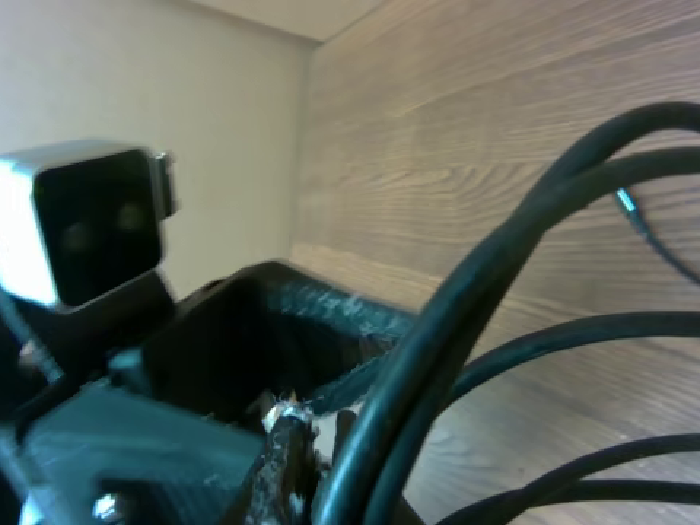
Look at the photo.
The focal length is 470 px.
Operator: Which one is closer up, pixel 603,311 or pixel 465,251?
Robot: Pixel 603,311.
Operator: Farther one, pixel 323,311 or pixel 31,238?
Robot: Pixel 323,311.
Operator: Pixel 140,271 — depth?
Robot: 14.8 cm.
